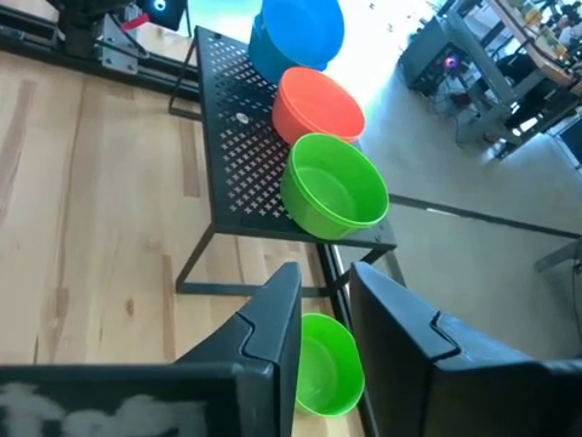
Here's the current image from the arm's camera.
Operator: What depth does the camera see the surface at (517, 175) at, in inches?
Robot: Looks like 141.7 in.
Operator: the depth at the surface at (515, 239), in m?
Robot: Roughly 2.873 m.
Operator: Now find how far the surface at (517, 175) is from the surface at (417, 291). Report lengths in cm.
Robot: My estimate is 228.6 cm.
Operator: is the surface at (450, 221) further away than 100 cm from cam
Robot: Yep
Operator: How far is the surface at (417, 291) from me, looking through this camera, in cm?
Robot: The camera is 201.1 cm from the surface at (417, 291).
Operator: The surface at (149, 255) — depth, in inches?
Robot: It's 19.0 in away.
